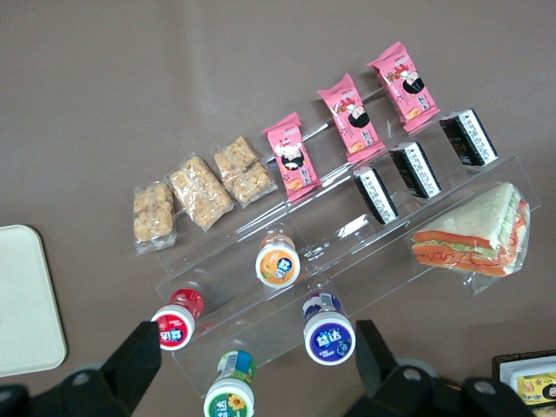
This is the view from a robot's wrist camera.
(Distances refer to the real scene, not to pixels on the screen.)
[INFO] point-to-point distance the spot at pixel (x=158, y=106)–the spot at pixel (x=486, y=35): 55.2 cm.
[INFO] d(the spot at pixel (x=251, y=79), the spot at pixel (x=436, y=329)): 54.5 cm.
[INFO] the spot at pixel (x=436, y=329) depth from viewpoint: 59.9 cm.
[INFO] distance from the spot at pixel (x=84, y=380) to the spot at pixel (x=248, y=80): 52.7 cm.
[INFO] the spot at pixel (x=158, y=106) observed depth: 55.8 cm.
[INFO] the spot at pixel (x=123, y=113) camera depth: 55.9 cm.
